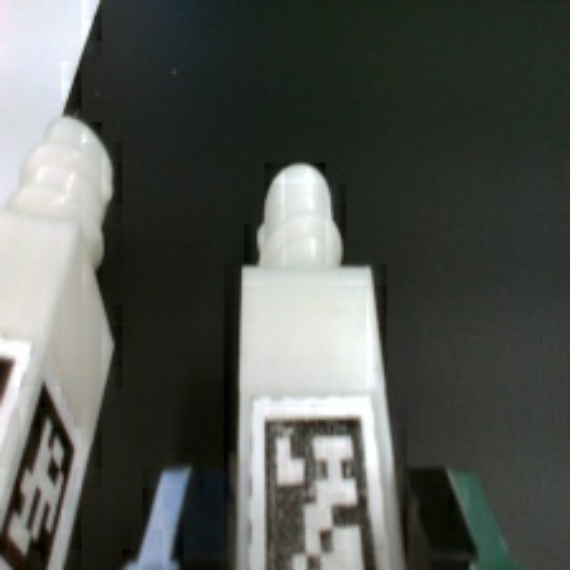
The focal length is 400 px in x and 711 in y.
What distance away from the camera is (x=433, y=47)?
0.588ft

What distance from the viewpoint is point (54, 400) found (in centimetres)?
8.6

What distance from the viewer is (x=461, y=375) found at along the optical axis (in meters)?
0.121

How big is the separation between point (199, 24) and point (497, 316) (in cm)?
13.3

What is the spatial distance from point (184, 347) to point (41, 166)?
0.149 ft

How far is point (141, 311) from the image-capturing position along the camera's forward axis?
0.394ft

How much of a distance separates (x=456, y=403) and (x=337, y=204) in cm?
5.3

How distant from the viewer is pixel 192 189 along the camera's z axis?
5.48 inches

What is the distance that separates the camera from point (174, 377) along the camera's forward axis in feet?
0.372

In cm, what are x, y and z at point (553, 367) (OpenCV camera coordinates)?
(8.2, 1.5, 12.4)

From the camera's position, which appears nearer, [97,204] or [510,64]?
[97,204]

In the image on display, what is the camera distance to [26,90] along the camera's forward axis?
0.150m

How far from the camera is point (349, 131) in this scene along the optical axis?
0.156 metres

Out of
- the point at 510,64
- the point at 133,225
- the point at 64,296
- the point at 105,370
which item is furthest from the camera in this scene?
the point at 510,64

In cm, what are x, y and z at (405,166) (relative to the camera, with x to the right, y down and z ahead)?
(4.4, -2.4, 15.1)

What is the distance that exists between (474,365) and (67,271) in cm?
11.1

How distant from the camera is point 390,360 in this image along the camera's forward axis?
0.121 metres

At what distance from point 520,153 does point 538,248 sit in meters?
0.028

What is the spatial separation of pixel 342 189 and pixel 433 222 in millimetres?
33

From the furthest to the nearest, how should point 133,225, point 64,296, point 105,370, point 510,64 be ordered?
point 510,64 > point 133,225 > point 105,370 > point 64,296

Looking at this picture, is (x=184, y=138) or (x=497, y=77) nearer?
(x=184, y=138)

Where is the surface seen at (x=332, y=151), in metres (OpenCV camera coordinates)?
(0.016, -0.027, 0.151)
